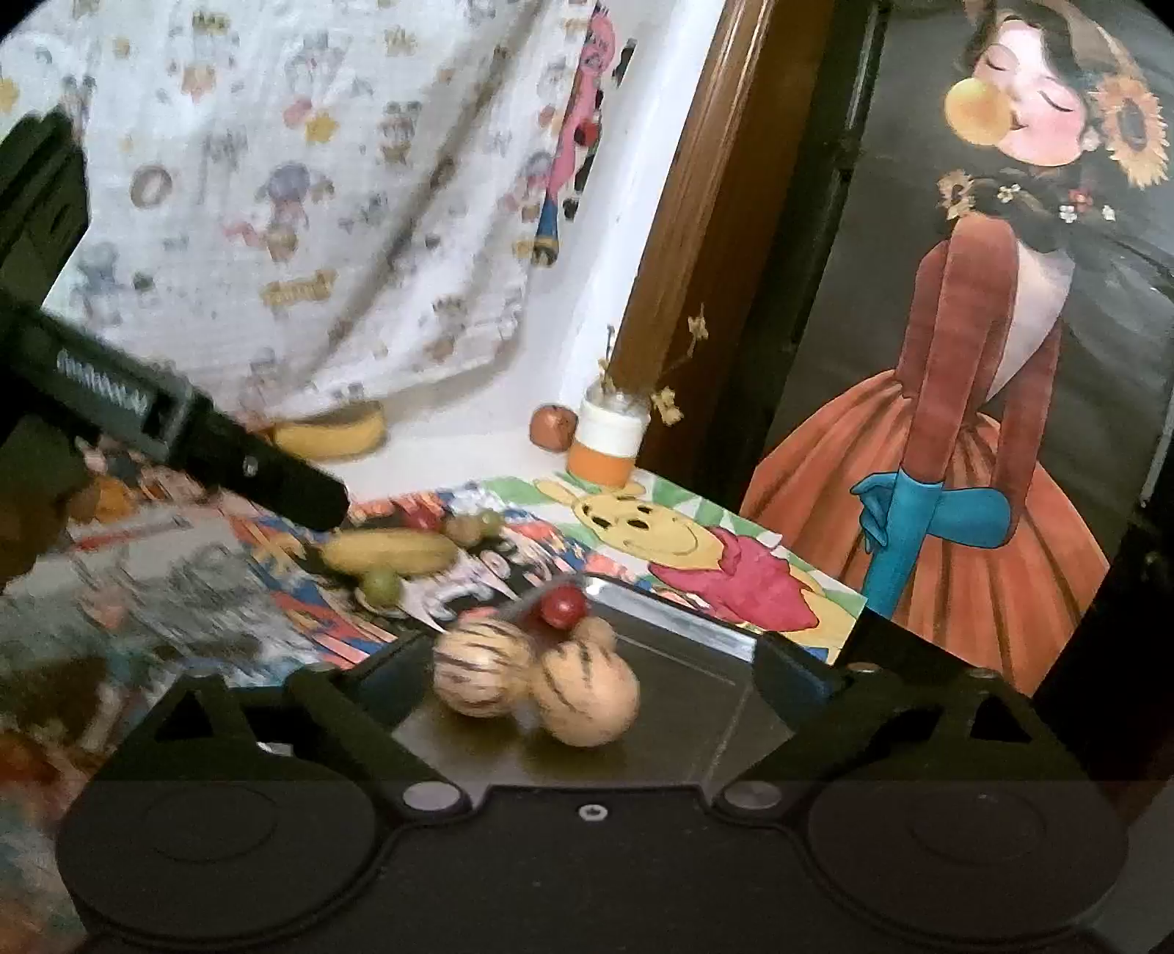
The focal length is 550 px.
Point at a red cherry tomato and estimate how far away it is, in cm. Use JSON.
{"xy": [564, 604], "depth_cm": 35.9}
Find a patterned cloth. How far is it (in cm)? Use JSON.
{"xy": [312, 180], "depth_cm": 35.6}
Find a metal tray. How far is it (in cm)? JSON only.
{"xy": [703, 726], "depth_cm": 29.5}
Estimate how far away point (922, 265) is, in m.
0.642
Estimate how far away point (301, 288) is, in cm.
40.2
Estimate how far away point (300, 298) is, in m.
0.406
